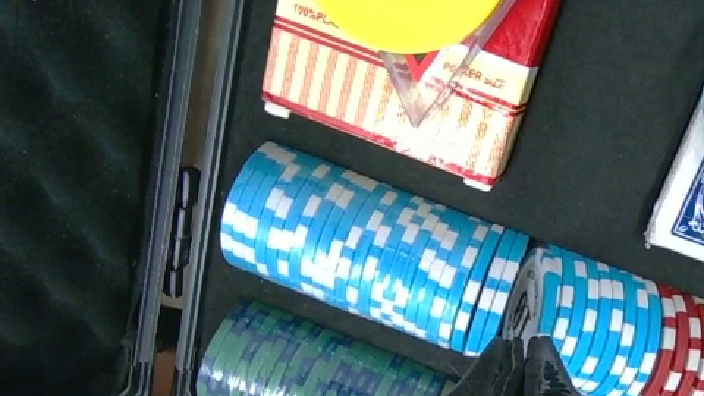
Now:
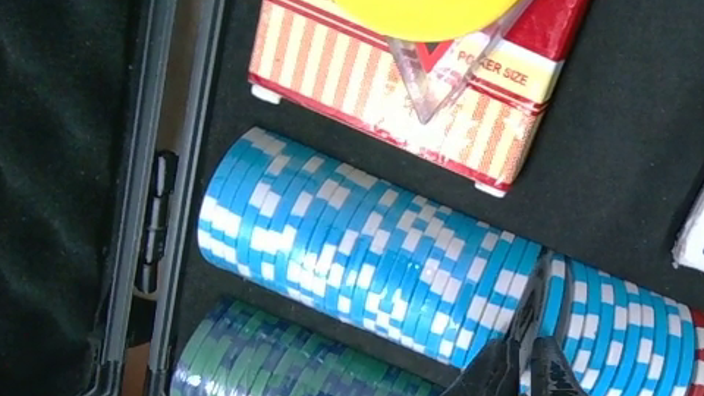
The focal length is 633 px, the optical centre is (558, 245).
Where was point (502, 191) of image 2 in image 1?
[488, 185]
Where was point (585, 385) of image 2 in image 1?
[567, 356]
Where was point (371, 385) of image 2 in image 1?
[378, 372]
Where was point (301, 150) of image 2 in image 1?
[309, 159]
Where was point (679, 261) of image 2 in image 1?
[651, 242]
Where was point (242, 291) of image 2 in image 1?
[259, 291]
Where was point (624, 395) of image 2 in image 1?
[600, 362]
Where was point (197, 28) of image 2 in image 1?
[215, 56]
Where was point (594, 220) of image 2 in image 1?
[573, 209]
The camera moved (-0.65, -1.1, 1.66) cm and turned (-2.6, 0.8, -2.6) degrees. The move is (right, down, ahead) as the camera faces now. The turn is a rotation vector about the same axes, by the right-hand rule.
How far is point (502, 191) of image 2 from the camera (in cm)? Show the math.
Match in image 1: (488, 185)
Lens distortion: small
Corrected for the turn = (488, 185) rotated by (2.6, -0.8, 2.6) degrees = (482, 152)
Parallax in y = 152 - 191 = -39 px
Pixels from centre = 152 - 245 = -93 px
Depth = (focal length * move down - pixels from centre * move ahead) / parallax = (633 * (-1.1) - (-93) * 1.66) / (-39) = (-696.3 - (-154.38)) / (-39) = -541.92 / (-39) = 13.9 cm
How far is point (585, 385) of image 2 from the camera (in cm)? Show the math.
Match in image 1: (567, 356)
Lens distortion: small
Corrected for the turn = (567, 356) rotated by (2.6, -0.8, 2.6) degrees = (554, 327)
Parallax in y = 327 - 385 = -58 px
Pixels from centre = 327 - 245 = 82 px
Depth = (focal length * move down - pixels from centre * move ahead) / parallax = (633 * (-1.1) - 82 * 1.66) / (-58) = (-696.3 - 136.12) / (-58) = -832.42 / (-58) = 14.4 cm
